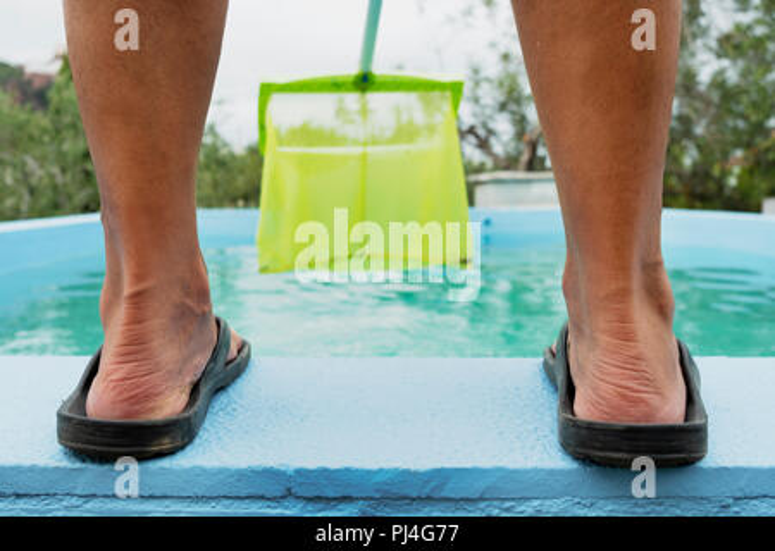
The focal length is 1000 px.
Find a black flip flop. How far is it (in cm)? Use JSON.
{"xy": [147, 429], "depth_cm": 77.1}
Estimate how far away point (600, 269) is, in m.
0.784
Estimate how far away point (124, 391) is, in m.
0.798
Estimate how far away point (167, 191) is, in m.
0.805
